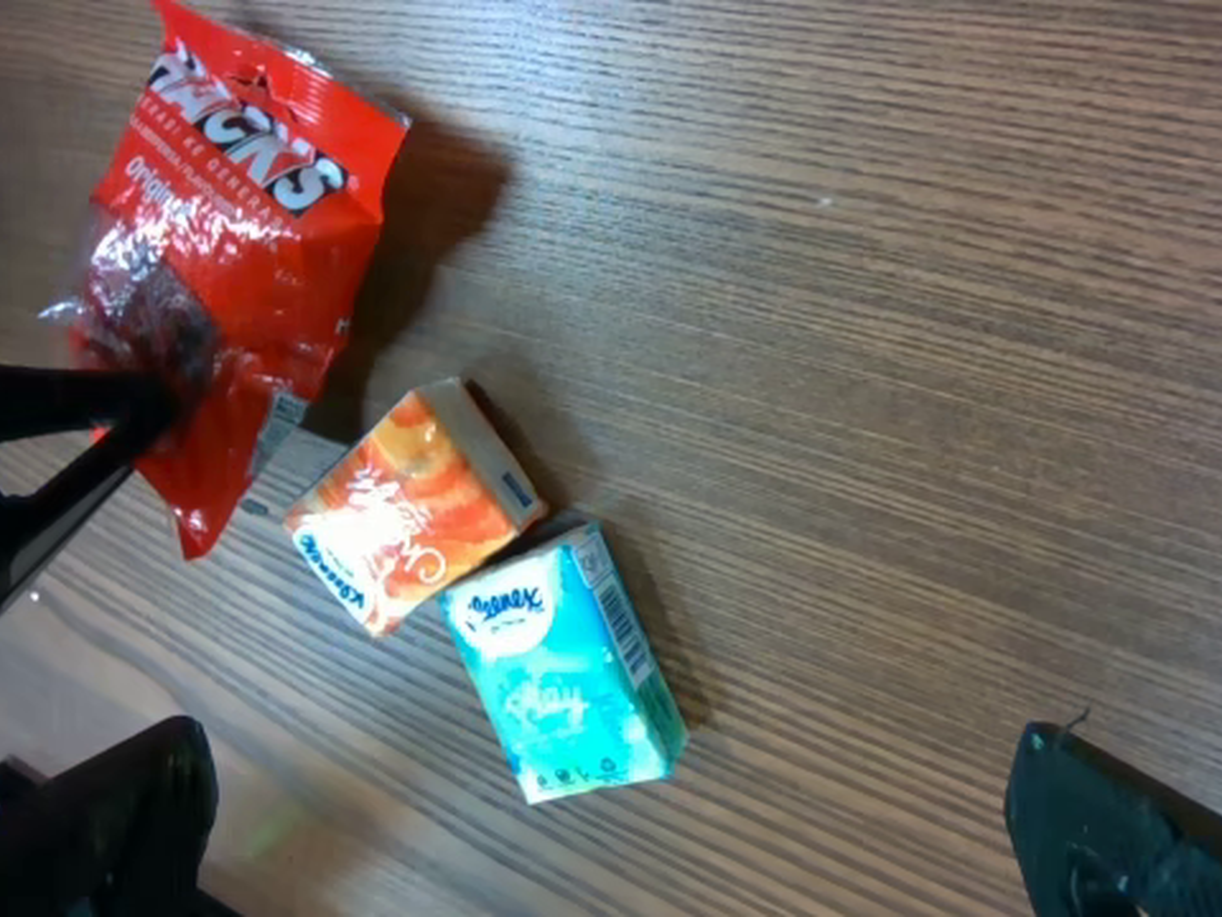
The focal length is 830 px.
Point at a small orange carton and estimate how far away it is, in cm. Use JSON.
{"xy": [423, 500], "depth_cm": 24.1}
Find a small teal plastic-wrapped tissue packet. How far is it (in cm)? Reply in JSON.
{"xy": [543, 612], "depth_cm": 23.5}
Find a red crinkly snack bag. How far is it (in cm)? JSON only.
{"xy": [238, 194], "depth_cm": 23.3}
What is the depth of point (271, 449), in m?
0.261
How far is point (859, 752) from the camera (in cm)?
23.6
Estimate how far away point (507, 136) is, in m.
0.236
